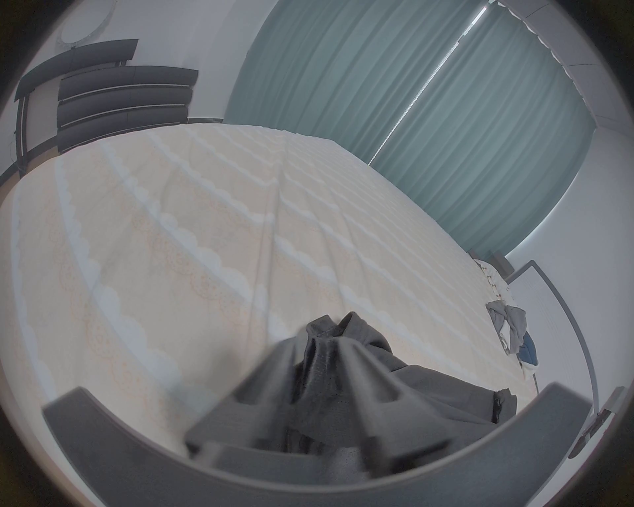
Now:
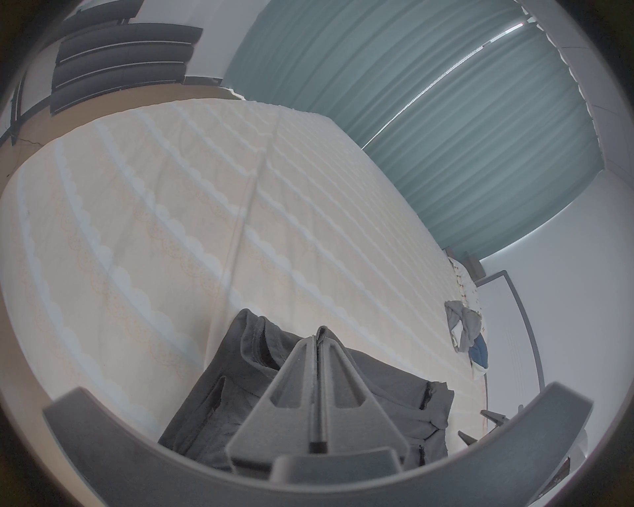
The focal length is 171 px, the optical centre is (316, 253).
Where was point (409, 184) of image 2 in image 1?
[421, 193]
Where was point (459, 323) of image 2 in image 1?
[505, 323]
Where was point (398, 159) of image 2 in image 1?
[405, 170]
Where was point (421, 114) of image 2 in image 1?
[418, 121]
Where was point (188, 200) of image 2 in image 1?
[201, 209]
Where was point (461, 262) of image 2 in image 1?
[488, 261]
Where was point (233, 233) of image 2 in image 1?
[260, 243]
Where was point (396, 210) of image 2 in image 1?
[417, 217]
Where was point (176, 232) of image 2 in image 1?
[185, 243]
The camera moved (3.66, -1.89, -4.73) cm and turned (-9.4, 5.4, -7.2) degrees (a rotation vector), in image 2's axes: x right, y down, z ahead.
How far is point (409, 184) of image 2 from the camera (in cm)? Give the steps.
In image 1: (421, 193)
Lens distortion: too large to triangulate
Estimated depth: about 130.3 cm
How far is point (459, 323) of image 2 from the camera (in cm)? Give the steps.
In image 1: (505, 323)
Lens distortion: too large to triangulate
Estimated depth: about 54.6 cm
